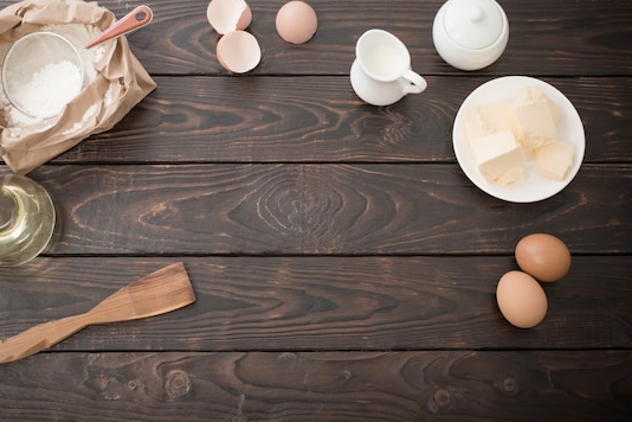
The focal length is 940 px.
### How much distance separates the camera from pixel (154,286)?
Pixel (154,286) sits about 91.3 cm away.

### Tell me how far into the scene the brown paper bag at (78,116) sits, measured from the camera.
Looks like 90.3 cm.

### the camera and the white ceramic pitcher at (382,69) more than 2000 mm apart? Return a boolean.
false

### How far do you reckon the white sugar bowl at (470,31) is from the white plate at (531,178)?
I'd say 15.4 cm.

